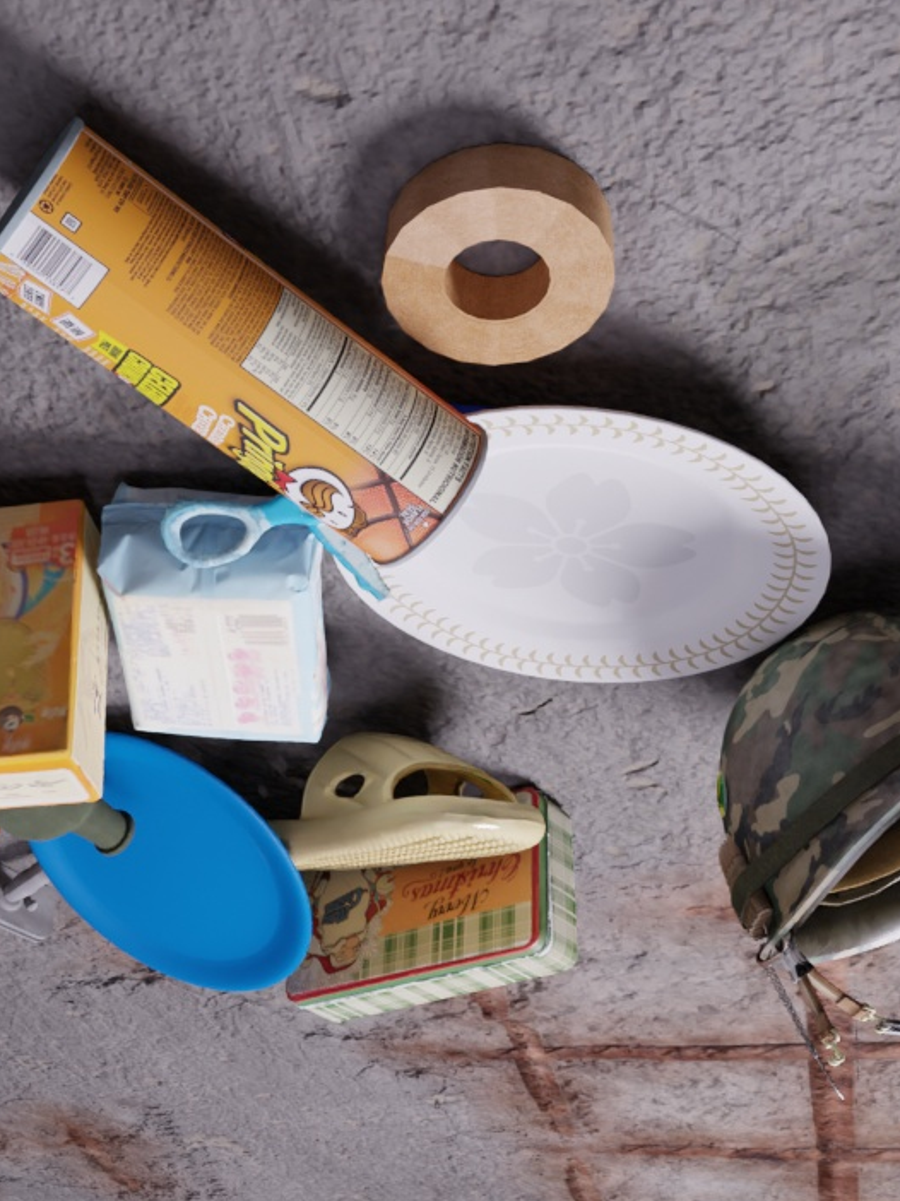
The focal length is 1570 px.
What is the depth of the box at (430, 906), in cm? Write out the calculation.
Edges: (285, 983), (576, 919)
True span ≈ 19.6 cm
Span in the image = √((576 − 285)² + (983 − 919)²) = 298 px
Distance = focal length × true span / span in the image = 1570 × 19.6 / 298 = 103.3 cm
